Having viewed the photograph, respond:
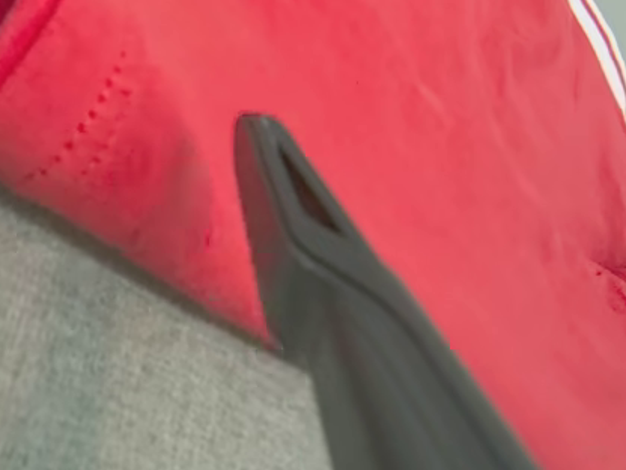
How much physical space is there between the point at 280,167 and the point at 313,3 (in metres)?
0.091

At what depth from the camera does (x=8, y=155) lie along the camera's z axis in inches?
3.78

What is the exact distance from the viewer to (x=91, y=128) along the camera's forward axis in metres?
0.102

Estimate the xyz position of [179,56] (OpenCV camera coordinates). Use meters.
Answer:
(-0.022, -0.031, 0.128)

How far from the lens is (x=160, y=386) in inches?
4.91

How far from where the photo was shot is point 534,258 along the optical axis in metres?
0.252

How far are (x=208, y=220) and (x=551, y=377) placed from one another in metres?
0.148

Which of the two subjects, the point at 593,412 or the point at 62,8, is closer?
the point at 62,8

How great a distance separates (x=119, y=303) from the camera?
0.389 feet

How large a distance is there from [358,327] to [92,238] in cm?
5.2

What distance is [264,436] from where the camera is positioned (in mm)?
146

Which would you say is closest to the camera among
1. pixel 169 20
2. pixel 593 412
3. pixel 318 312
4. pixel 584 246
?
pixel 318 312

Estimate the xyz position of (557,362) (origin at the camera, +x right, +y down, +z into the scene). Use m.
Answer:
(0.066, 0.034, 0.250)

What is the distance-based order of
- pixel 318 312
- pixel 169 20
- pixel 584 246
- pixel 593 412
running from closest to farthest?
pixel 318 312 < pixel 169 20 < pixel 593 412 < pixel 584 246

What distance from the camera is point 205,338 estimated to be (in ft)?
0.444

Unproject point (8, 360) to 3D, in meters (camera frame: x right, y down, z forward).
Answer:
(-0.041, 0.019, 0.100)

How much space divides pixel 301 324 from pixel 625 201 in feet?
0.999

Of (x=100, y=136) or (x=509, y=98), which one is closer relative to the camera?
(x=100, y=136)

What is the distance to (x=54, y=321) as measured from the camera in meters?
0.107

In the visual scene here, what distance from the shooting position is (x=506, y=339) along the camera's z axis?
0.735 feet

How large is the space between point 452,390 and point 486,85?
19.6cm
